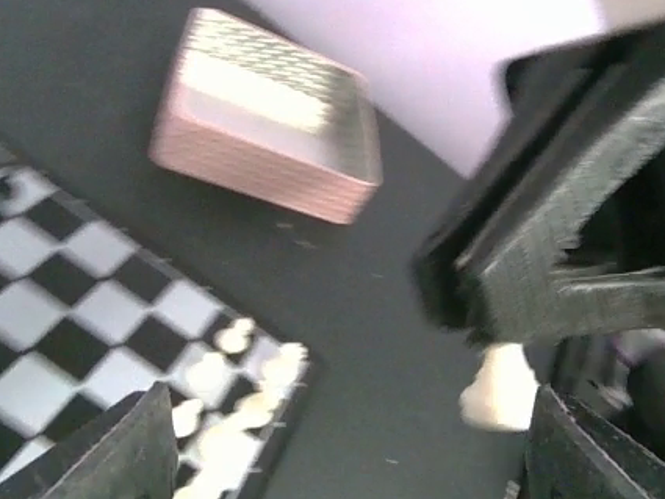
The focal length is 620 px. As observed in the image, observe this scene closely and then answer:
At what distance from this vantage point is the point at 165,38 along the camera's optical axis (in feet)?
1.898

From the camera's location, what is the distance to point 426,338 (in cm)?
48.7

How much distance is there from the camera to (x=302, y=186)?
1.603 feet

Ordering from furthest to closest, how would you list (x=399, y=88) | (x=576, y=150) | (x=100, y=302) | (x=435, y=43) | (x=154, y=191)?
(x=399, y=88)
(x=435, y=43)
(x=154, y=191)
(x=100, y=302)
(x=576, y=150)

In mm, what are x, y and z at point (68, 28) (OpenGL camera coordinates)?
(-226, 189, -517)

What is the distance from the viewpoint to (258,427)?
0.351 metres

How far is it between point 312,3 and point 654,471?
2.445 ft

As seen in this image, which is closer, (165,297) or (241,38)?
(165,297)

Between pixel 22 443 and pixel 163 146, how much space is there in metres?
0.240

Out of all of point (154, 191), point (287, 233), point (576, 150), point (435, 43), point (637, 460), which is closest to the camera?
point (637, 460)

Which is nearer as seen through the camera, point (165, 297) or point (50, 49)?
point (165, 297)

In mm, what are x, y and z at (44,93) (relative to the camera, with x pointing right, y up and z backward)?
(-215, 117, -456)

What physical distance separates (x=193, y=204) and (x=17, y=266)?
0.142m

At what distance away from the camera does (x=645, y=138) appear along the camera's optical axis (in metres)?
0.107

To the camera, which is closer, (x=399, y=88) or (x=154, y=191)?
(x=154, y=191)

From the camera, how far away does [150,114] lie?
1.637 feet

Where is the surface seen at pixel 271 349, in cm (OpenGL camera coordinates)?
(-3.8, -6.2, -38.8)

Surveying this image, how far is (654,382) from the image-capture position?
1.276 feet

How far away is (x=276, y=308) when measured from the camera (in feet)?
1.420

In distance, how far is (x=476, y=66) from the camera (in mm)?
677

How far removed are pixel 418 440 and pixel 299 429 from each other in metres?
0.090

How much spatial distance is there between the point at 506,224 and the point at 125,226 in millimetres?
333

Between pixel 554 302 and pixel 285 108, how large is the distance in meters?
0.522
